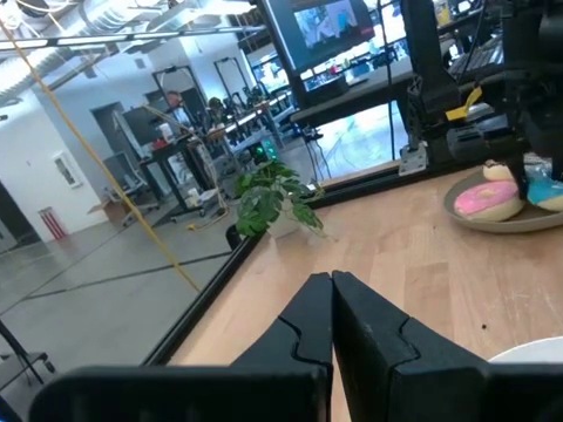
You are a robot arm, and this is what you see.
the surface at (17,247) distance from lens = 5.26 meters
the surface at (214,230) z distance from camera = 3.95 meters
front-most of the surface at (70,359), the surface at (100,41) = the surface at (70,359)
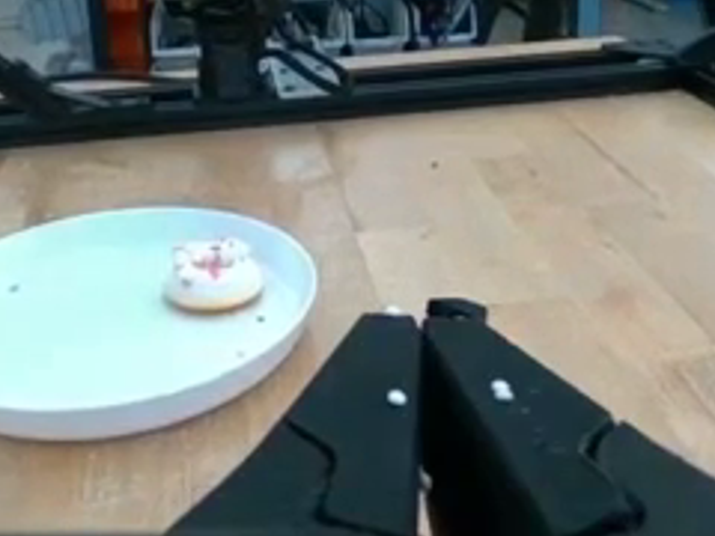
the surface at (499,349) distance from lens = 0.09 meters
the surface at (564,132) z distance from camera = 0.70 meters
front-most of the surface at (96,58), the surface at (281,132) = the surface at (281,132)
